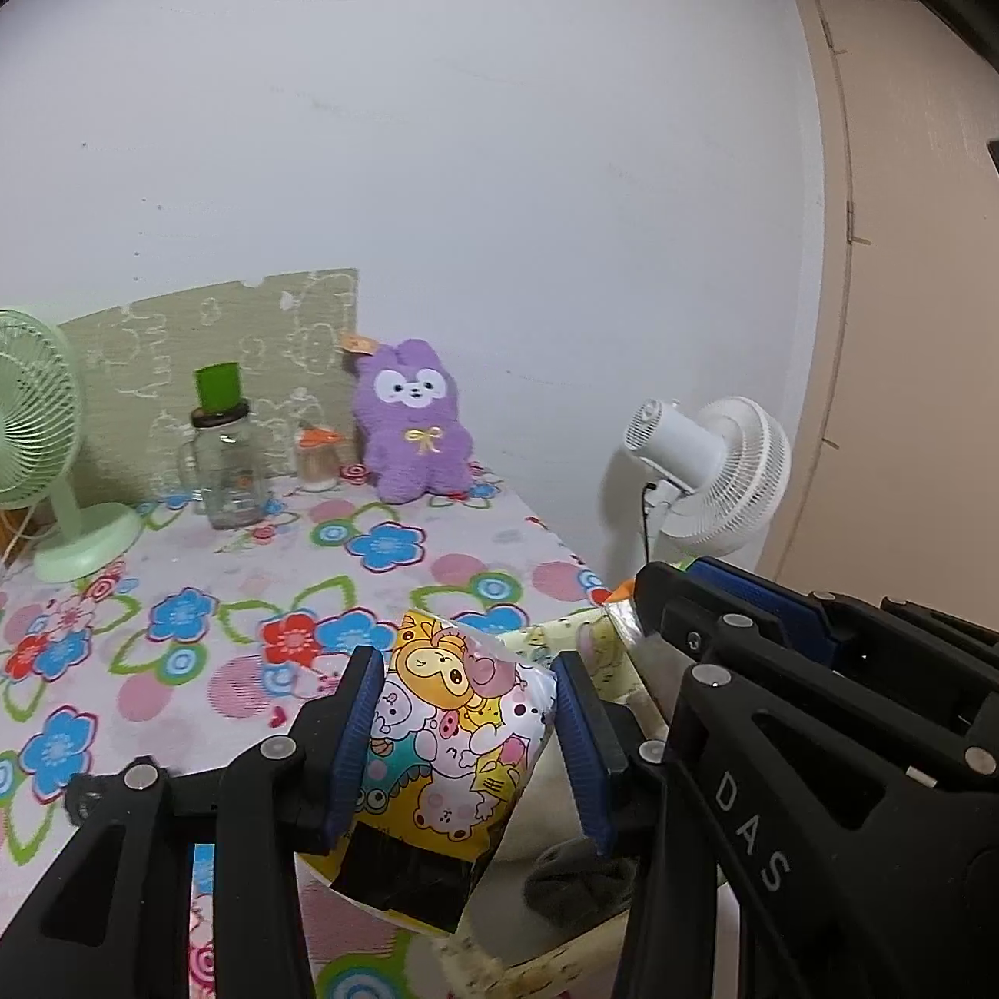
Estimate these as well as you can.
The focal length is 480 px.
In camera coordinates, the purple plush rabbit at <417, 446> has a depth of 21.9 in.
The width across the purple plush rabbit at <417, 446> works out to 4.8 in.
